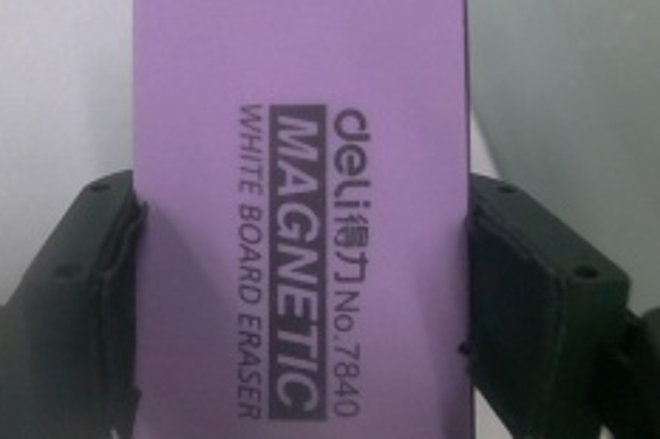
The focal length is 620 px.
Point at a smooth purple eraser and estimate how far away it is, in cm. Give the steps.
Pixel: (301, 140)
Opposite edges: (148, 205), (465, 205)
Size in the image = 465 − 148 = 317 px
Actual size ≈ 4.5 cm
Depth = focal length × actual size ÷ size in the image = 620 × 4.5 ÷ 317 = 8.8 cm
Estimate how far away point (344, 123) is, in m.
0.086
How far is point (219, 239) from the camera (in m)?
0.088
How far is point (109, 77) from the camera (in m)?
0.174
